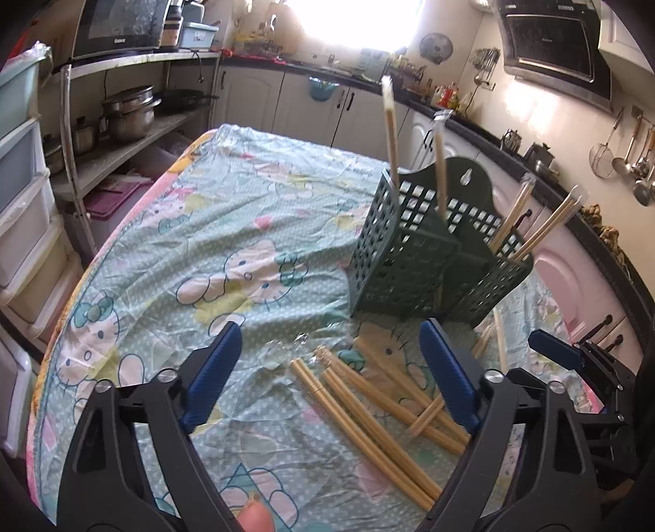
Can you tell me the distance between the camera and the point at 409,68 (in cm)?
150.7

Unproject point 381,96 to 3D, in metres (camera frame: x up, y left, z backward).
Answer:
(1.033, -0.341, -1.318)

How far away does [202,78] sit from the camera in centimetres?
110.6

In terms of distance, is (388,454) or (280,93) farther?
(280,93)

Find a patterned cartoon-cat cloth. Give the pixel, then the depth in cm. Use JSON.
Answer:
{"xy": [213, 229], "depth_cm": 26.8}

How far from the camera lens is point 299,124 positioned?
4.727ft

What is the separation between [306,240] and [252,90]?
1.462 meters

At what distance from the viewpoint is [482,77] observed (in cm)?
128.6

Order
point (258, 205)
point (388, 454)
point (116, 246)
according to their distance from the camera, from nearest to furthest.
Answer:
point (388, 454) → point (116, 246) → point (258, 205)

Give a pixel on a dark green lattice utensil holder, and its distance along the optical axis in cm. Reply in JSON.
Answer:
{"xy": [403, 262], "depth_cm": 19.9}

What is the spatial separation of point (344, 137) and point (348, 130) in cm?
5.5

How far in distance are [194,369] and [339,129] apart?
166.8cm

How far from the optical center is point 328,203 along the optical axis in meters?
0.373

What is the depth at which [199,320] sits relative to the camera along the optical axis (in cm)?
19.0

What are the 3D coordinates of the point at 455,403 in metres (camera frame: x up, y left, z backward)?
(-0.049, -0.044, -0.069)

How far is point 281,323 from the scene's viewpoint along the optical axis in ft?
0.682

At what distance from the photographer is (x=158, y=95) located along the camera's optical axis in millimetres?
974

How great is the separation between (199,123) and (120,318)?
160.6 cm

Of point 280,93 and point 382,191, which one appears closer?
point 382,191
